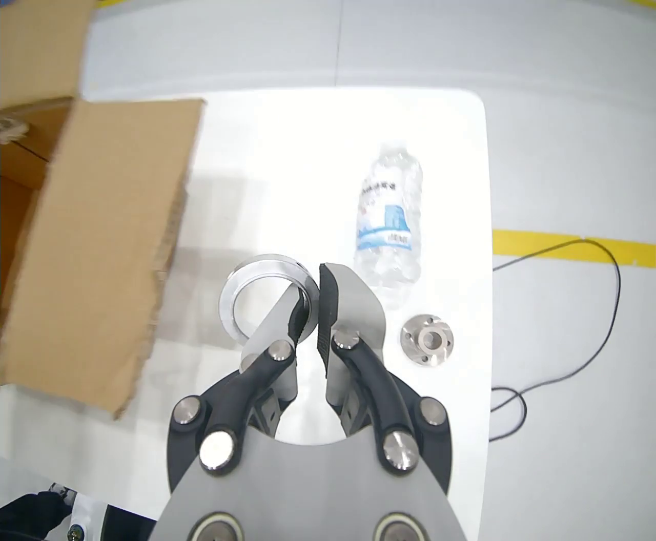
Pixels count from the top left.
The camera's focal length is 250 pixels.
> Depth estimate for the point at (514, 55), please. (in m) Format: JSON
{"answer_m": 1.003}
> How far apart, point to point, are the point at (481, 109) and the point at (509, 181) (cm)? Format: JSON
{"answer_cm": 72.9}
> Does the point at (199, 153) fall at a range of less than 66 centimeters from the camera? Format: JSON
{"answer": true}
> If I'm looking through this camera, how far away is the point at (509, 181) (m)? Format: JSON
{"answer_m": 0.869}
